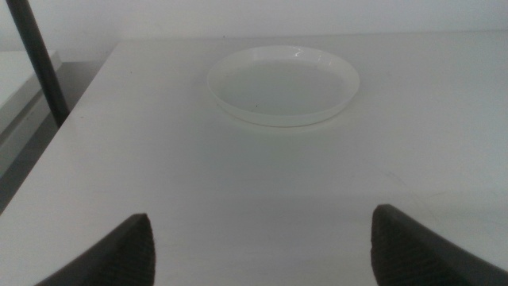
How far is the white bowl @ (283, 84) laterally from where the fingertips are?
Looks like 3.5 cm to the right.
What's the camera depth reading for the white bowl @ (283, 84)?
I'd say 46.3 cm.
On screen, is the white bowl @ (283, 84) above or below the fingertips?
In the camera image, the white bowl @ (283, 84) is above the fingertips.
